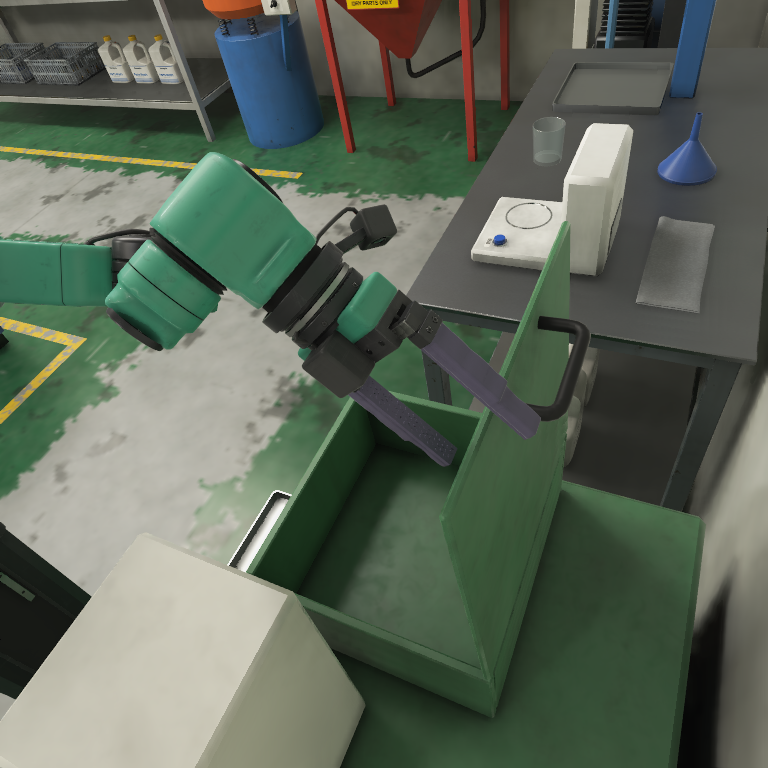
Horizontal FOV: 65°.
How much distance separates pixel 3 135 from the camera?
4.45 m

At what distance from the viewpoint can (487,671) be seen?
0.59 meters

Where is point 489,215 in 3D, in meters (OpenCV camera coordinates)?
(0.228, -0.364, 1.296)

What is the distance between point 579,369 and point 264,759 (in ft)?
1.39

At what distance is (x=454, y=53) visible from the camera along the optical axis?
3.18m

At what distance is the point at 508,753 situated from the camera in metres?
0.69

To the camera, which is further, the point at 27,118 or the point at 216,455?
the point at 27,118

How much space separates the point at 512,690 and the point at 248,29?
3.52 m

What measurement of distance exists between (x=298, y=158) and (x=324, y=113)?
56.1 cm

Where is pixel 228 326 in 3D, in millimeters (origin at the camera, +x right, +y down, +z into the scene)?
(-658, -243, 2537)

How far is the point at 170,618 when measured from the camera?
50.7 cm

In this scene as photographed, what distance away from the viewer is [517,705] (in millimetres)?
726

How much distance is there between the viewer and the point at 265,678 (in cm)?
48.6

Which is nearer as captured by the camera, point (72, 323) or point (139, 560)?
point (139, 560)

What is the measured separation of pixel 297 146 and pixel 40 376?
1.96 meters

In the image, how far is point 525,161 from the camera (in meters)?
1.42

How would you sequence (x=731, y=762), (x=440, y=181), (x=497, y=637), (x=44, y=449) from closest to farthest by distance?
(x=497, y=637) → (x=731, y=762) → (x=44, y=449) → (x=440, y=181)

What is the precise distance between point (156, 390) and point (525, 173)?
5.349 ft

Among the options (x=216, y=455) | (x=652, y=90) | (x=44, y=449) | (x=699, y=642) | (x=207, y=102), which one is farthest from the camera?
(x=207, y=102)

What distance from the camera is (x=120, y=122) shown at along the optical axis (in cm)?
425.3

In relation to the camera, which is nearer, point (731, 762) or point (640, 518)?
point (731, 762)

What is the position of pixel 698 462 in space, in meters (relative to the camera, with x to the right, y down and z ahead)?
(0.611, 0.152, 1.165)

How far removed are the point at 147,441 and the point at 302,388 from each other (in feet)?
1.93
